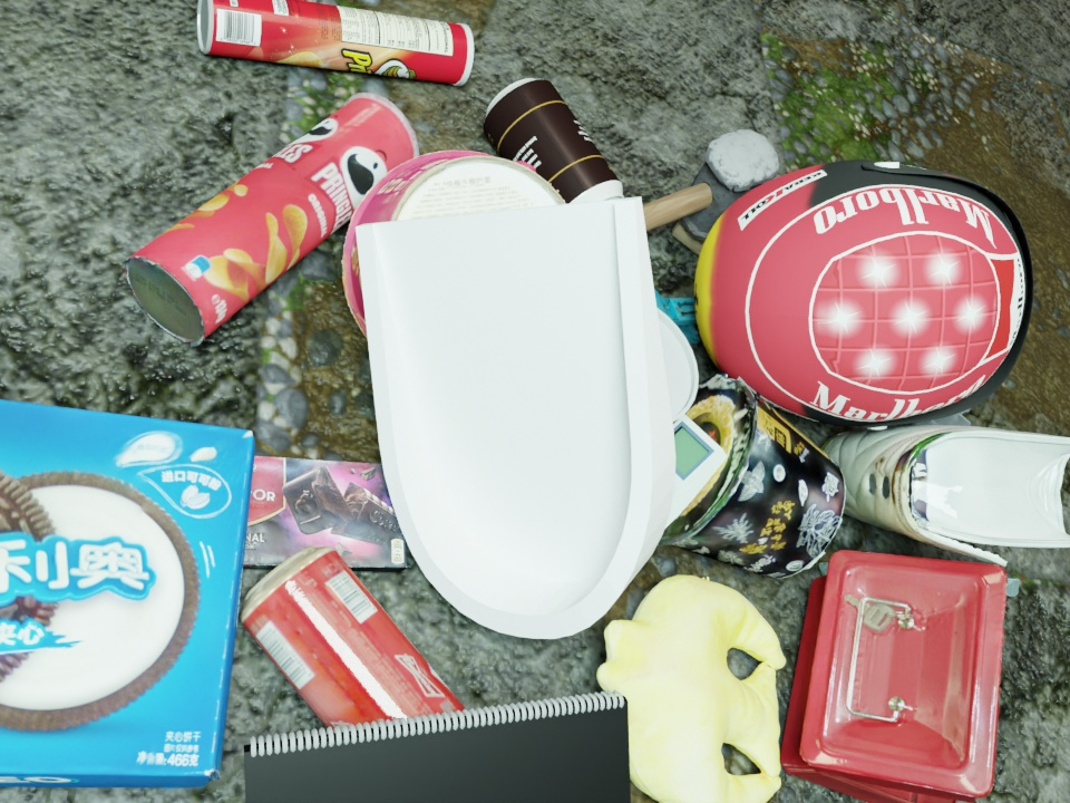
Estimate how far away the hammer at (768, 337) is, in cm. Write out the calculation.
Edges: (704, 239), (977, 403)
Actual span across the line of sight ≈ 29.1 cm
Span in the image = √((977 − 704)² + (403 − 239)²) = 318 px
Focal length ≈ 1020 px
Depth = focal length × actual span ÷ span in the image = 1020 × 29.1 ÷ 318 = 93.3 cm
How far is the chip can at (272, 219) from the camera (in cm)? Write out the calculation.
Edges: (146, 313), (405, 117)
Actual span across the line of sight ≈ 22.9 cm
Span in the image = √((405 − 146)² + (313 − 117)²) = 325 px
Depth = focal length × actual span ÷ span in the image = 1020 × 22.9 ÷ 325 = 71.9 cm
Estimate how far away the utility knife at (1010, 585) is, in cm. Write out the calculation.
Edges: (821, 564), (1022, 590)
Actual span across the line of sight ≈ 17.2 cm
Span in the image = √((1022 − 821)² + (590 − 564)²) = 203 px
Depth = focal length × actual span ÷ span in the image = 1020 × 17.2 ÷ 203 = 86.4 cm
